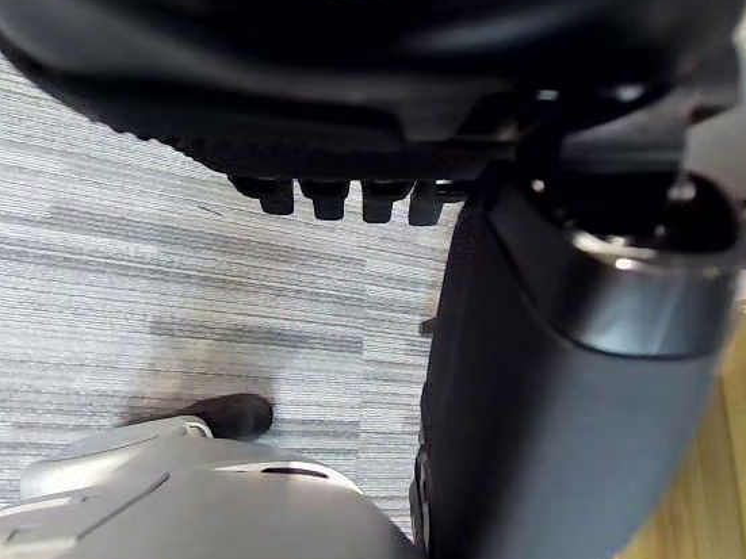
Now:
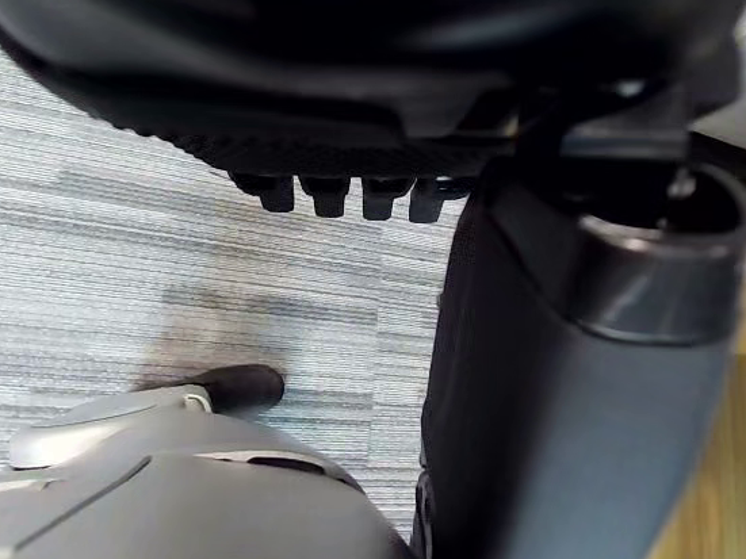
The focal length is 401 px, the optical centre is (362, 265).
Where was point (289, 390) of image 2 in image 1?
[277, 420]
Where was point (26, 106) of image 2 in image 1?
[19, 143]
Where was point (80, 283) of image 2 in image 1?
[68, 316]
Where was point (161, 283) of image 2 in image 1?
[149, 315]
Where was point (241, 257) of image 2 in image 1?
[230, 289]
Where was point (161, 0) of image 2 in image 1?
on the gripper
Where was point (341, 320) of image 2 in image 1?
[328, 348]
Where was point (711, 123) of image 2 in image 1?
hidden
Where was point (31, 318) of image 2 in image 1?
[16, 352]
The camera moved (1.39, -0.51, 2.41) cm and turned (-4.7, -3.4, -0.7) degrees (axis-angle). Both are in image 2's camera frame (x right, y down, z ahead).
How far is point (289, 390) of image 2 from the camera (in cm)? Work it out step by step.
In image 1: (277, 420)
Lens distortion: small
With the camera's turn undone = (277, 420) rotated by (4.7, 3.4, 0.7) degrees = (302, 381)
Disparity in x = 302 − 289 = 13 px
Pixels from centre = 302 − 362 = -60 px
Depth = (focal length × move right − pixels from centre × move ahead) ÷ disparity = (401 × 1.39 − (-60) × 2.41) ÷ 13 = (557.39 − (-144.6)) ÷ 13 = 701.99 ÷ 13 = 54.0 cm
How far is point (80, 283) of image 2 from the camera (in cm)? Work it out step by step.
In image 1: (68, 316)
Lens distortion: small
With the camera's turn undone = (68, 316) rotated by (4.7, 3.4, 0.7) degrees = (104, 278)
Disparity in x = 104 − 80 = 24 px
Pixels from centre = 104 − 362 = -258 px
Depth = (focal length × move right − pixels from centre × move ahead) ÷ disparity = (401 × 1.39 − (-258) × 2.41) ÷ 24 = (557.39 − (-621.78)) ÷ 24 = 1179.17 ÷ 24 = 49.1 cm
